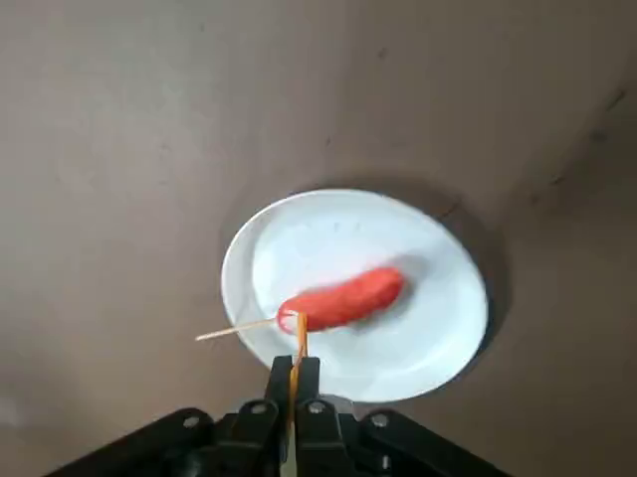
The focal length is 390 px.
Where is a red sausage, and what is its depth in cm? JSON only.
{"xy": [344, 296], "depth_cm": 26.0}
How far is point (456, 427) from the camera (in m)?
0.326
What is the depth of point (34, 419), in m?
0.515
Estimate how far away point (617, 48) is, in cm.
17.8
